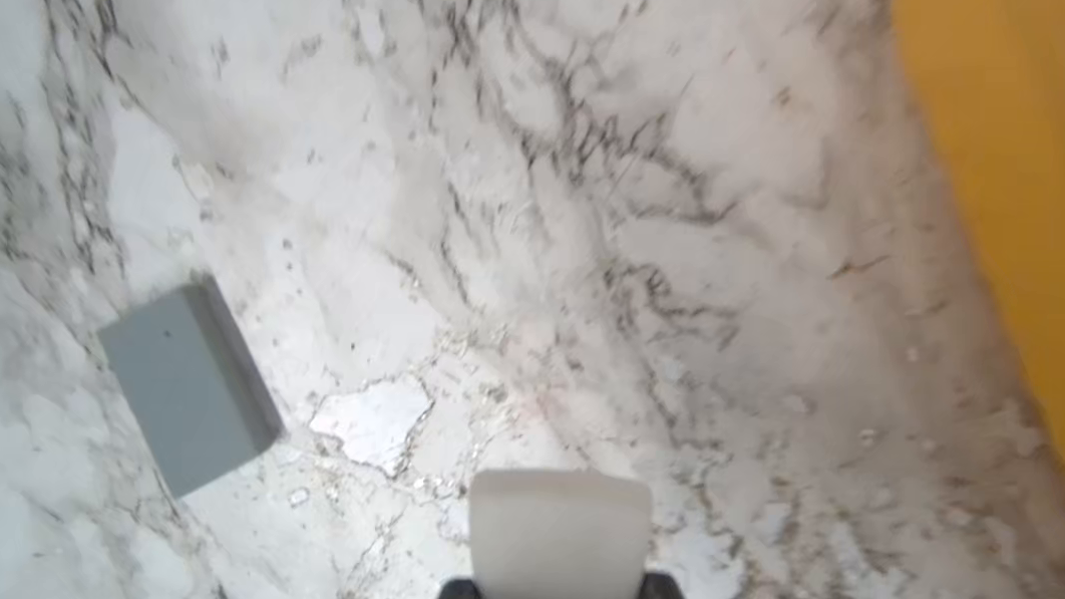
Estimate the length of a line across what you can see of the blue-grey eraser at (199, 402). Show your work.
True size ≈ 4.4 cm
Edges: (151, 302), (232, 470)
Apparent size = √((232 - 151)² + (470 - 302)²) = 187 px
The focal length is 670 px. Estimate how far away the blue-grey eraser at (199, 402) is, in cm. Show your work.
Distance from the camera = focal length · true size / apparent size = 670 · 4.4 / 187 = 15.8 cm
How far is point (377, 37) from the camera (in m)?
0.176
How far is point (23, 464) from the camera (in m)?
0.176
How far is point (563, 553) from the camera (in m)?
0.092
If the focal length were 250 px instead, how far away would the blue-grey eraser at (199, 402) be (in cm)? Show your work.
Distance from the camera = focal length · true size / apparent size = 250 · 4.4 / 187 = 5.9 cm
